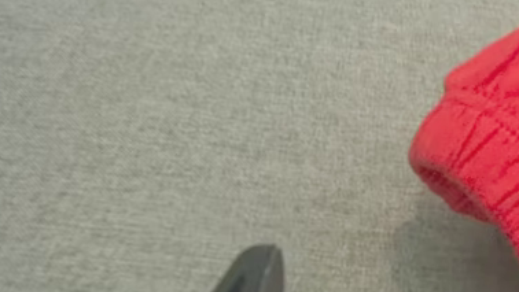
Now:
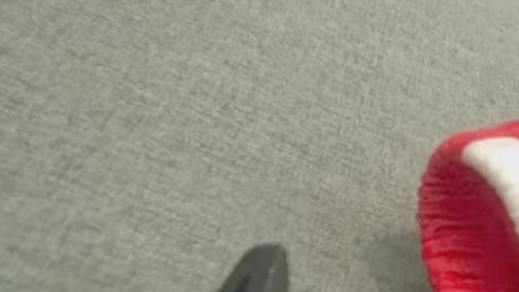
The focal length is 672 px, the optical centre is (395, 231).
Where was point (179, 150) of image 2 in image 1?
[134, 176]
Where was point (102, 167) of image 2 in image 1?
[72, 206]
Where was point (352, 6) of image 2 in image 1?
[280, 19]
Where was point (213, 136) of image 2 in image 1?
[162, 158]
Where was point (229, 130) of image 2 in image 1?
[175, 150]
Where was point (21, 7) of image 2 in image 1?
out of view
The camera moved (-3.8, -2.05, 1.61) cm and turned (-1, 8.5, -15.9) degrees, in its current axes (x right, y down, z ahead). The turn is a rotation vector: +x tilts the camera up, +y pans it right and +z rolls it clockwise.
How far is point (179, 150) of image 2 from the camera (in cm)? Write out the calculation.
Same point in image 1: (134, 176)
Lens distortion: small
With the camera's turn undone = (134, 176) rotated by (1, -8.5, 15.9) degrees = (41, 71)
Disparity in x = 41 - 179 = -138 px
Pixels from centre = 41 - 395 = -354 px
Depth = (focal length * move right - pixels from centre * move ahead) / disparity = (672 * (-3.8) - (-354) * 1.61) / (-138) = (-2553.6 - (-569.94)) / (-138) = -1983.66 / (-138) = 14.4 cm
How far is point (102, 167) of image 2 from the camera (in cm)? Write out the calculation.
Same point in image 1: (72, 206)
Lens distortion: small
With the camera's turn undone = (72, 206) rotated by (1, -8.5, 15.9) degrees = (-37, 82)
Disparity in x = -37 - 102 = -139 px
Pixels from centre = -37 - 395 = -432 px
Depth = (focal length * move right - pixels from centre * move ahead) / disparity = (672 * (-3.8) - (-432) * 1.61) / (-139) = (-2553.6 - (-695.52)) / (-139) = -1858.08 / (-139) = 13.4 cm
